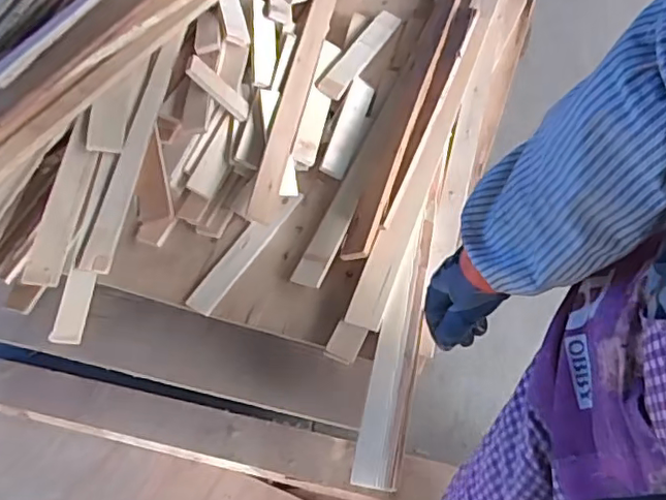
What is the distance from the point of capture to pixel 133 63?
3.745 feet

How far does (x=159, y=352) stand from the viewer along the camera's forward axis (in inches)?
46.65

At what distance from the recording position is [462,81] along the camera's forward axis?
129.1 cm

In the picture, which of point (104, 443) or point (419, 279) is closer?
point (419, 279)

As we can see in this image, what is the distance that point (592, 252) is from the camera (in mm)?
412

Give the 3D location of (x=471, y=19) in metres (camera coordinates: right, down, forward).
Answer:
(0.312, -0.515, 1.346)

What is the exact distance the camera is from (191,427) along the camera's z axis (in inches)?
46.94

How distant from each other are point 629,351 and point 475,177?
2.848ft

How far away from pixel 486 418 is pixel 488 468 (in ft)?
2.316

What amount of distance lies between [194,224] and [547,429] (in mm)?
872

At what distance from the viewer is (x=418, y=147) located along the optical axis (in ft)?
3.912

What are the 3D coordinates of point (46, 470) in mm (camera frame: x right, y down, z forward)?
(-573, 445, 1263)

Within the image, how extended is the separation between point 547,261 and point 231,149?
0.896m

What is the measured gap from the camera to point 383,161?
120.7cm

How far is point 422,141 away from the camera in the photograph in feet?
3.942

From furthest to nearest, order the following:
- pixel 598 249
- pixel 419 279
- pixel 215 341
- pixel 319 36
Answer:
1. pixel 319 36
2. pixel 215 341
3. pixel 419 279
4. pixel 598 249

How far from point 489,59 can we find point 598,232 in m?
1.064

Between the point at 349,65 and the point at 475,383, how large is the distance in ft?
2.433

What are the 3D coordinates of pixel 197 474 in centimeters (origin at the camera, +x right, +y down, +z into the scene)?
(-26.1, 43.9, 120.1)

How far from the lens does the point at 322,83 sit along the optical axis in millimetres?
1303

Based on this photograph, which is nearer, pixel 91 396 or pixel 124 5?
pixel 124 5

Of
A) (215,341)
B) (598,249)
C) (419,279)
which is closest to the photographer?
(598,249)

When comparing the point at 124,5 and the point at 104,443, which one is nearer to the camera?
the point at 124,5
